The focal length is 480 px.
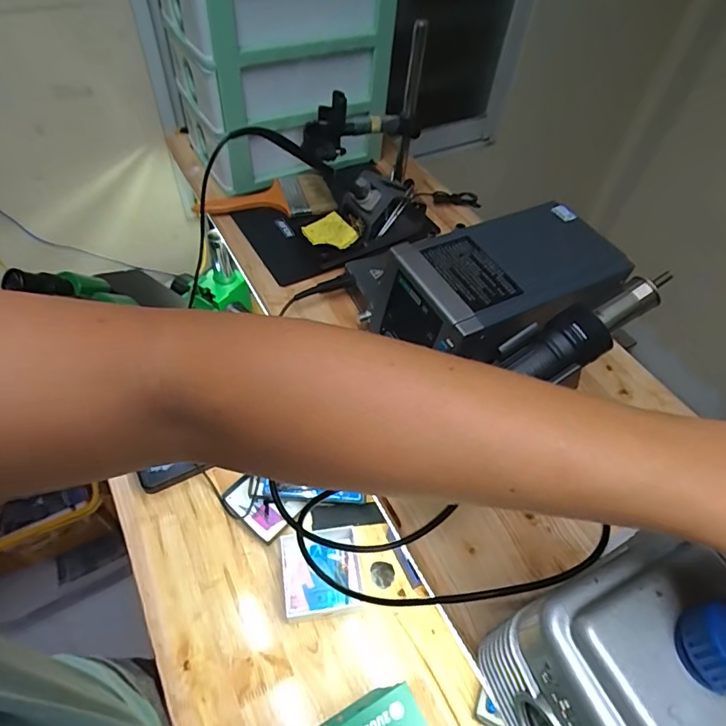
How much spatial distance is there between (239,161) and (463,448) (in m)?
0.601

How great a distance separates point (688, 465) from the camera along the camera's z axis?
16.5 cm

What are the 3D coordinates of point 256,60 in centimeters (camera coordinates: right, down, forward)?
(-12.1, -34.4, 55.1)

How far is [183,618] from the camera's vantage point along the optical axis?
0.614 metres

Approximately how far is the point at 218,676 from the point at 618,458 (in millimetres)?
596

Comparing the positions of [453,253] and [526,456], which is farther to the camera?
[453,253]

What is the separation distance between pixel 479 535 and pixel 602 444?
27.4cm

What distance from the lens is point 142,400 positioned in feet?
0.621

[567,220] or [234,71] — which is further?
[234,71]

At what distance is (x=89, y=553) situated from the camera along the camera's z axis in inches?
44.48

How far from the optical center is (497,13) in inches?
36.51

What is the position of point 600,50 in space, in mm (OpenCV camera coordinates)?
(543, -715, 1109)

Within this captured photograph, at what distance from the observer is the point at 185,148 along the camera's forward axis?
2.435 feet

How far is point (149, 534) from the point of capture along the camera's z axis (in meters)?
0.670

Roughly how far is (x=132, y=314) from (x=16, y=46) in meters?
0.558

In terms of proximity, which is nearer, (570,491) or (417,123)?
(570,491)

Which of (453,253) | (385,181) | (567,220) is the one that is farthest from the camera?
(385,181)

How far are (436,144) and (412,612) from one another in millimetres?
935

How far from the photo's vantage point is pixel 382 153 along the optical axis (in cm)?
75.7

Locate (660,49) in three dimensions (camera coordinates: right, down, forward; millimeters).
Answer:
(705, -741, 1146)

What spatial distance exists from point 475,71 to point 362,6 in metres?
0.503

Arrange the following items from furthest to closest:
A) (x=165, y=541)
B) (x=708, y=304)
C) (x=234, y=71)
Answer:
(x=708, y=304) > (x=165, y=541) > (x=234, y=71)

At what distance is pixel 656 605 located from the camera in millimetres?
239
